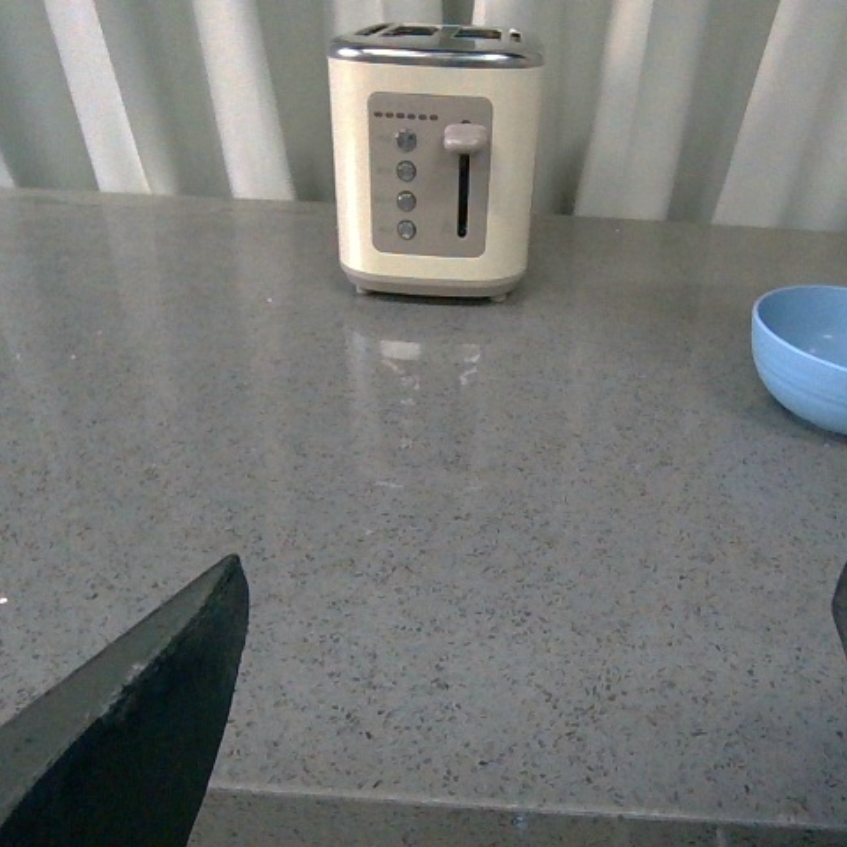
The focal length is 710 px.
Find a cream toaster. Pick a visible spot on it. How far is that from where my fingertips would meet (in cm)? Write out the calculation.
Where the fingertips would meet: pixel (530, 582), depth ≈ 10.2 cm
Cream toaster: pixel (436, 104), depth ≈ 46.2 cm
Ahead = object depth − fingertip depth = 46.2 − 10.2 = 36.0 cm
Right of the fingertips ≈ -3.0 cm
Down from the fingertips ≈ -23.8 cm
Total distance = √(ahead² + right² + down²) = √(36.0² + (-3.0)² + (-23.8)²) = 43.3 cm
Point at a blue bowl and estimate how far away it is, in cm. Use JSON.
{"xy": [844, 369], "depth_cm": 36.3}
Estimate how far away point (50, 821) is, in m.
0.060
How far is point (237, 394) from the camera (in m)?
0.430
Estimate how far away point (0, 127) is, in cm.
78.5
